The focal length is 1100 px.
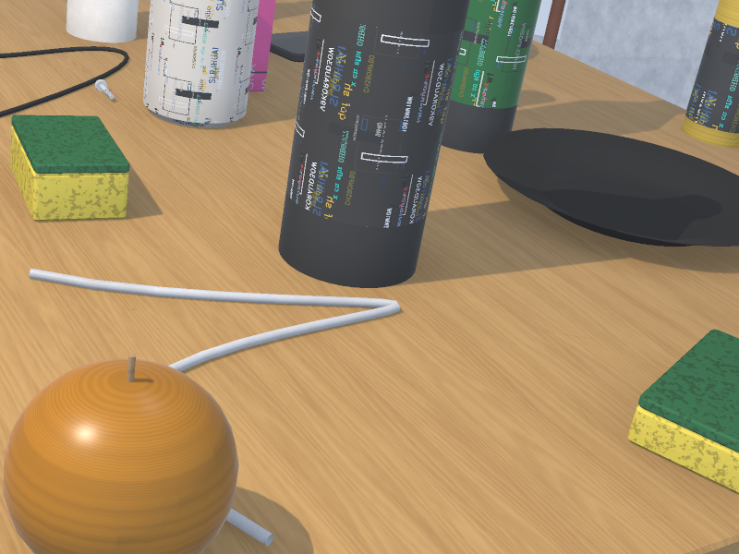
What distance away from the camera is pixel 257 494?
463 millimetres

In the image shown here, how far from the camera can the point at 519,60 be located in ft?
2.934

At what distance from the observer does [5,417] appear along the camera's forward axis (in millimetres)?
482

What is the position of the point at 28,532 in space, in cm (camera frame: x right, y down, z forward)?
(-11.6, 8.7, 37.2)

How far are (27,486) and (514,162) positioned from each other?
0.578 meters

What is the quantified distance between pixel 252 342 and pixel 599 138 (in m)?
0.481

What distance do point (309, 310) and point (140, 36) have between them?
1.822ft

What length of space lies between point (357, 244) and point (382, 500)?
0.205m

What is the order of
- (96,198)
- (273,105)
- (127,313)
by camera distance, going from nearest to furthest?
1. (127,313)
2. (96,198)
3. (273,105)

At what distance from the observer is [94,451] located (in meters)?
0.362

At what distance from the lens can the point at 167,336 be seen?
1.861 feet

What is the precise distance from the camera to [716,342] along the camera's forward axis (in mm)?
605

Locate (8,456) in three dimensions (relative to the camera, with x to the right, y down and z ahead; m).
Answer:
(-0.125, 0.062, 0.379)

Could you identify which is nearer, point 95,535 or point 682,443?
point 95,535

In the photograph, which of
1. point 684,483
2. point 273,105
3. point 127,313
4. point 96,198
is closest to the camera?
point 684,483

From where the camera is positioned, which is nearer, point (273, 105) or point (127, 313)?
point (127, 313)

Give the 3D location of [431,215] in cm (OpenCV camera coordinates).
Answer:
(4.4, -4.3, 77.7)

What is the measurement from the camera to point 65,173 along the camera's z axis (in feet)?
2.154

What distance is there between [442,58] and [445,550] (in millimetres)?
281

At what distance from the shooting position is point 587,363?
616 mm

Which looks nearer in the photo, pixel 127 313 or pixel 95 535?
pixel 95 535

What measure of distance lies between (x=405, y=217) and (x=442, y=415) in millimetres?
146

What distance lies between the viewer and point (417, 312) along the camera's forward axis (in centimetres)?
63.8
